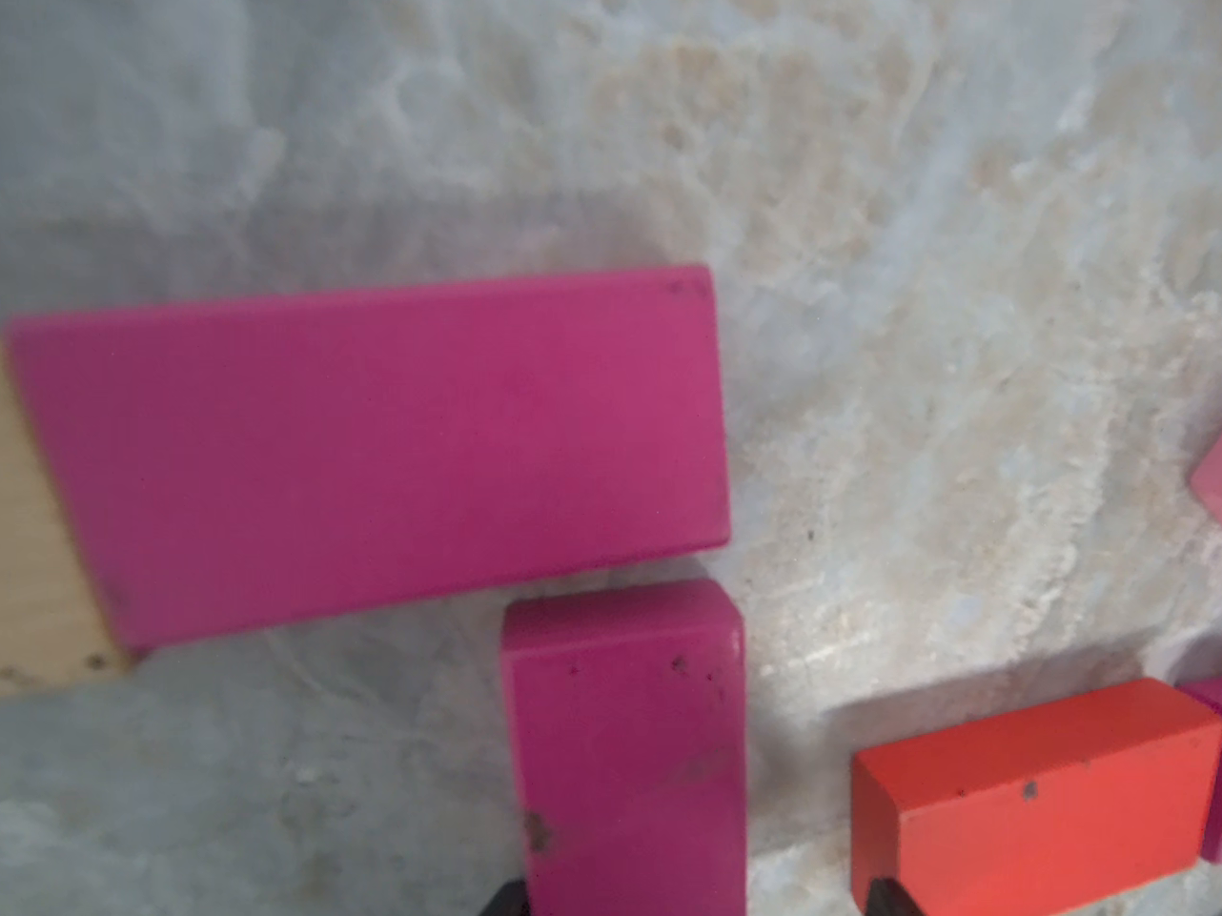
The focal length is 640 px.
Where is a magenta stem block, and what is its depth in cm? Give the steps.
Pixel: (624, 771)
Edge pixels: (525, 837), (745, 810)
Span in the image = sqrt((745 - 525)^2 + (837 - 810)^2) = 222 px
True span ≈ 2.8 cm
Distance from the camera = focal length * true span / span in the image = 640 * 2.8 / 222 = 8.1 cm
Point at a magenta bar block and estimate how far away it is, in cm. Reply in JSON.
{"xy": [367, 457], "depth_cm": 6.2}
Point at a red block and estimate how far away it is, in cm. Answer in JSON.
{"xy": [1039, 800], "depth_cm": 9.8}
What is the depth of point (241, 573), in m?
0.062
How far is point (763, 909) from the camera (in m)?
0.110
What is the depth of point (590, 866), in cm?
8.2
